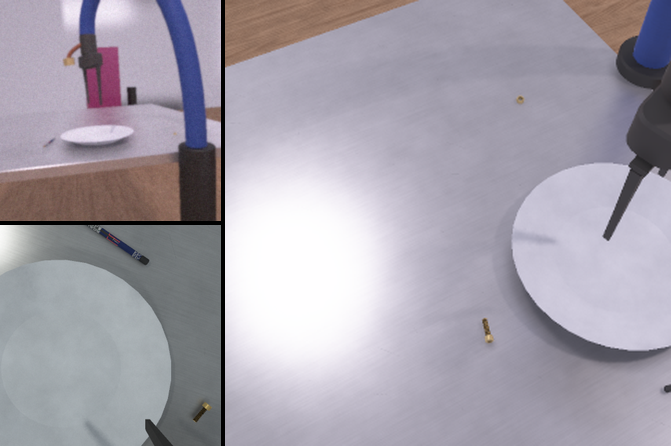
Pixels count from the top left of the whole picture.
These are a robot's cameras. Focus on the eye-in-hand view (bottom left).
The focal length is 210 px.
From the hand's current position, the plate at (58, 369) is to the left.
Only counting the approach direction, the plate at (58, 369) is forward of the fingertip plane by 11.5 centimeters.
Measured in the wrist cam image, the plate at (58, 369)'s vertical distance from the end effector's aim line is 0.7 centimeters up.
